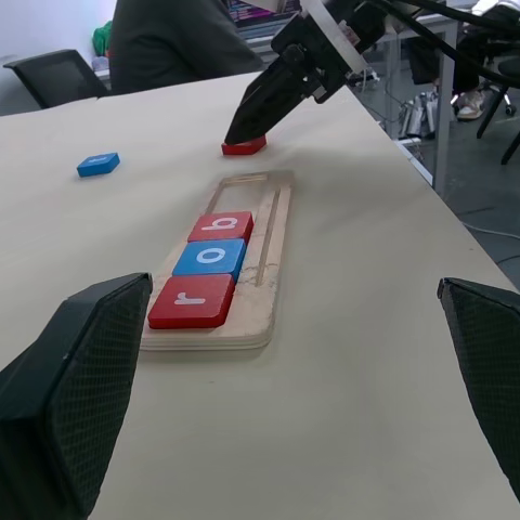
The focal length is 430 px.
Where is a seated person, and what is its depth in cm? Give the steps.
Location: (171, 43)
Edge pixels: (110, 48), (237, 34)
Span in pixels = sqrt((237 - 110)^2 + (48 - 34)^2) = 128 px
Actual span ≈ 30.3 cm
Distance = focal length * actual span / span in pixels = 430 * 30.3 / 128 = 101.8 cm
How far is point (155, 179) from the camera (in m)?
0.34
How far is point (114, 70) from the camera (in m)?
1.01
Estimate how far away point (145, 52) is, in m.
0.96
